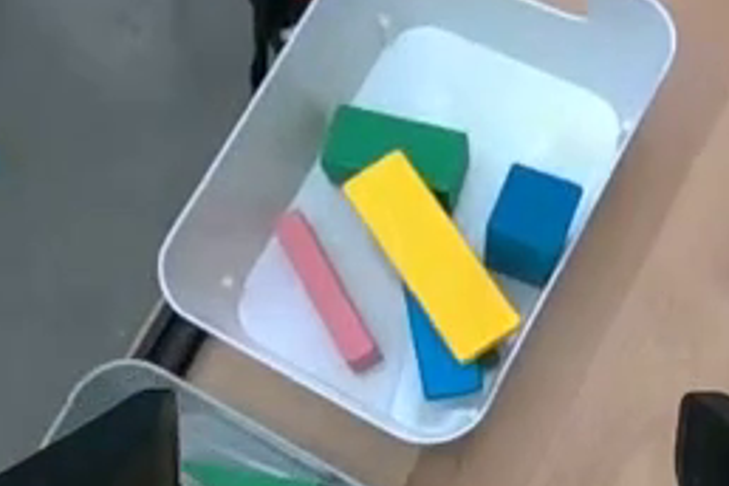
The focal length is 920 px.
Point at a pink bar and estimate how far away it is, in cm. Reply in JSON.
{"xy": [329, 292], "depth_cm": 39.3}
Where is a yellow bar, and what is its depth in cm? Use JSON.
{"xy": [430, 255], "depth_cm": 36.6}
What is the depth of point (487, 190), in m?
0.421
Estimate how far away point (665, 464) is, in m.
0.382
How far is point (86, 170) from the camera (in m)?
1.340
